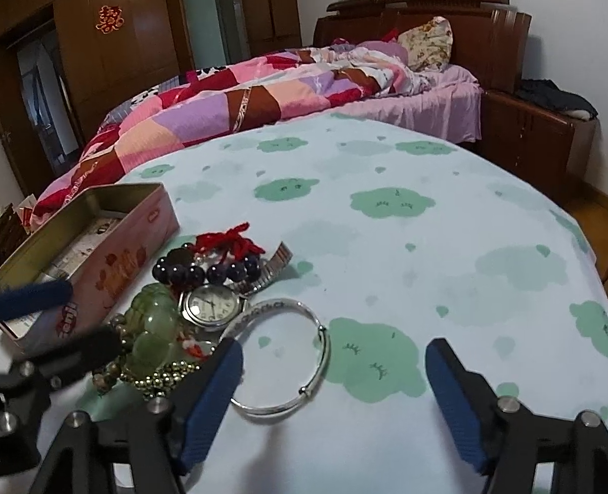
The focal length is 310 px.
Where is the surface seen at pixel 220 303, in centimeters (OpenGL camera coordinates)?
(-5.1, -3.4, -18.3)

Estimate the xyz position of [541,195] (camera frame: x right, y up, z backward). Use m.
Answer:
(0.228, 0.054, -0.233)

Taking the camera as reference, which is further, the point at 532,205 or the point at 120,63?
the point at 120,63

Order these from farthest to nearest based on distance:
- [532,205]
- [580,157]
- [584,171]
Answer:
[584,171], [580,157], [532,205]

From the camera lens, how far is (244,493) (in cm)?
10.1

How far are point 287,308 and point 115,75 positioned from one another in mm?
3404

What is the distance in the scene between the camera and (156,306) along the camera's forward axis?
15.4cm

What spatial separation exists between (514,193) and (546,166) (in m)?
1.242

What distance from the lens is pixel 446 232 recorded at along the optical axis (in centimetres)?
20.9

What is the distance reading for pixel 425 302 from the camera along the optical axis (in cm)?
16.7

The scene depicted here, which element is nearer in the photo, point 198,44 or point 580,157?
point 580,157

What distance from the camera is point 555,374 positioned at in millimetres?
105

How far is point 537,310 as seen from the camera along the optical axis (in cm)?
13.6

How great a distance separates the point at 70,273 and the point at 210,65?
402.7 cm

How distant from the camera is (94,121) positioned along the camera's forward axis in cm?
248.5

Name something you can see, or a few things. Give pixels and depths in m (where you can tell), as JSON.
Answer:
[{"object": "silver bangle", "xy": [285, 358]}, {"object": "gold bead chain", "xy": [164, 375]}, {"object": "wristwatch", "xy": [212, 305], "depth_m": 0.181}, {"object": "dark bead bracelet", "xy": [204, 272]}]

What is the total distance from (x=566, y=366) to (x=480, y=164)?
0.761 feet

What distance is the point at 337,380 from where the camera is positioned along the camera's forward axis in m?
0.141
